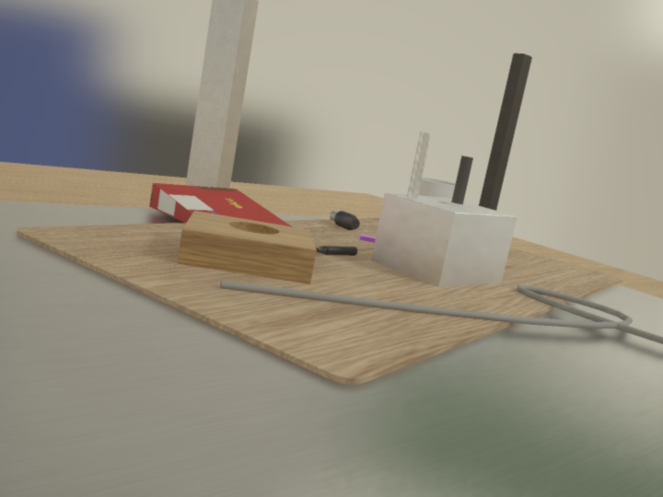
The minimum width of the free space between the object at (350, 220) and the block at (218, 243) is 0.158 m.
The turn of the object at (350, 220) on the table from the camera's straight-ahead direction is 36°.
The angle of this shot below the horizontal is 11°.
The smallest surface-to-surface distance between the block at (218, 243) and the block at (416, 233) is 0.063 m.
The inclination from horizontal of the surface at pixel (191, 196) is 10°.
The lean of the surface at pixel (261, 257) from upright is 0°.
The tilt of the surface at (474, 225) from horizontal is 90°.
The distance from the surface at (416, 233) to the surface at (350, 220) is 0.151 m.
